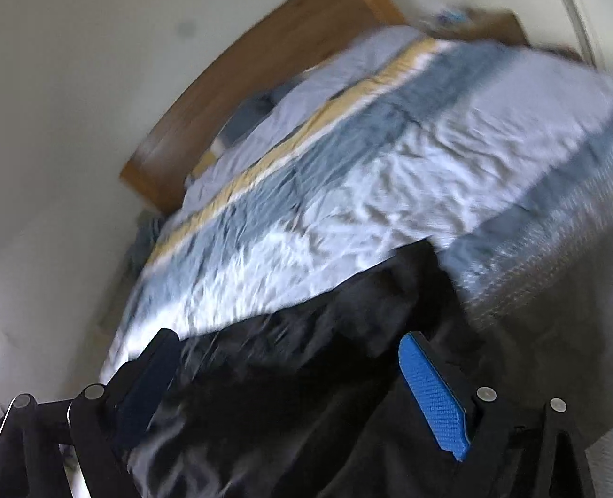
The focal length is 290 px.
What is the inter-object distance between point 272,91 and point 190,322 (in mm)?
1238

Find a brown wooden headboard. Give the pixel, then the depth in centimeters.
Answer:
(265, 73), 130.5 centimeters

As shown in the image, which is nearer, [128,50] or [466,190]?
[466,190]

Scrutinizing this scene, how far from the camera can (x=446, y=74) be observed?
590 mm

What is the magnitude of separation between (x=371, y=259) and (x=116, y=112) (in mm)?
1743

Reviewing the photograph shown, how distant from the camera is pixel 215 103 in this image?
1382 mm

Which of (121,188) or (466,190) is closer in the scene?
(466,190)

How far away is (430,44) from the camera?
77.2 cm

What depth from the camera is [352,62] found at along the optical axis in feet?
3.317

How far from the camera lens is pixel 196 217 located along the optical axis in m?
1.285

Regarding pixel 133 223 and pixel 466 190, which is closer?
pixel 466 190

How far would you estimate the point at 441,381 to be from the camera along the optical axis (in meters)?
0.076

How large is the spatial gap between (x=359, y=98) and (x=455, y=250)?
0.770 metres

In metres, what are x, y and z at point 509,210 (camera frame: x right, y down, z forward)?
(0.237, -0.045, 0.274)

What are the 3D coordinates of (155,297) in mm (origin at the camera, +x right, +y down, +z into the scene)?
(-558, 179, 961)

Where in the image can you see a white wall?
(49, 97)

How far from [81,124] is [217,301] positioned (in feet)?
5.513

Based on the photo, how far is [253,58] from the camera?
125.4 centimetres

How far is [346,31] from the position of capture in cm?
117.3
